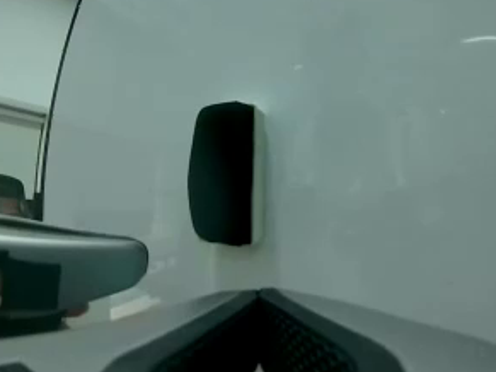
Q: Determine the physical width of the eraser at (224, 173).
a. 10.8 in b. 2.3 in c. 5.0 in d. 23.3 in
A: b.
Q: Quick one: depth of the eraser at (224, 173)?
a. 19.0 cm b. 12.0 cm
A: a.
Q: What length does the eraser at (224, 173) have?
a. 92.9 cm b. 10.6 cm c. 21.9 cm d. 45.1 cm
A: b.
